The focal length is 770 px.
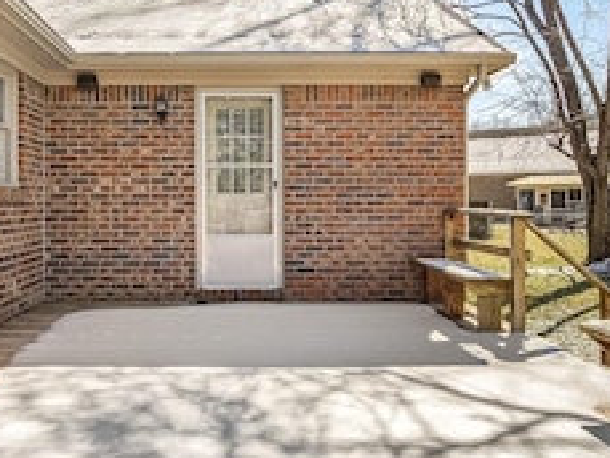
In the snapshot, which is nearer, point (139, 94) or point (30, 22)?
point (30, 22)

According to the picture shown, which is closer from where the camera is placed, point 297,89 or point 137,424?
point 137,424

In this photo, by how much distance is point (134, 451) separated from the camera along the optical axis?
332cm

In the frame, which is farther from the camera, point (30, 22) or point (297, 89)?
point (297, 89)

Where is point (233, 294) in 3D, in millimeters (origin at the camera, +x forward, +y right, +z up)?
(7856, -766, -659)

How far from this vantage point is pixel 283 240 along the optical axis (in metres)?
7.86

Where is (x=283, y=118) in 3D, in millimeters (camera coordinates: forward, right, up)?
(7771, -247, 1120)

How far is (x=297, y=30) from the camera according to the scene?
26.8 ft

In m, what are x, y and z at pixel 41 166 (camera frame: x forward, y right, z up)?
(7.49, -2.67, 0.63)

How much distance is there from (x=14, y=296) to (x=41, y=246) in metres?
0.99

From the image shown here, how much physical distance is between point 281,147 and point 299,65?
843mm

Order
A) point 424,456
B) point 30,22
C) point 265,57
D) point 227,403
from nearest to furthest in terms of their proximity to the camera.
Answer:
point 424,456, point 227,403, point 30,22, point 265,57

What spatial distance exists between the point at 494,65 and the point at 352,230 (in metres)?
2.09

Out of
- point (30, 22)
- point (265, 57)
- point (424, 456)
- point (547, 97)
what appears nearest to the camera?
point (424, 456)

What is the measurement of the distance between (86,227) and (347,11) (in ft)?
12.8

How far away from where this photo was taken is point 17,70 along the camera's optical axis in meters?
6.72

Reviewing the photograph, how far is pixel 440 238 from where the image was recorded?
8.02 metres

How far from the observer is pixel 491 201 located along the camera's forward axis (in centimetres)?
4214

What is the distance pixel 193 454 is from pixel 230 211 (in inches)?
185

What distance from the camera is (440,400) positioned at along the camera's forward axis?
427 cm

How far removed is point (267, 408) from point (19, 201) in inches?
150

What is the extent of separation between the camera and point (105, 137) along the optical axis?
766cm

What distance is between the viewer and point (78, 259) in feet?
25.4
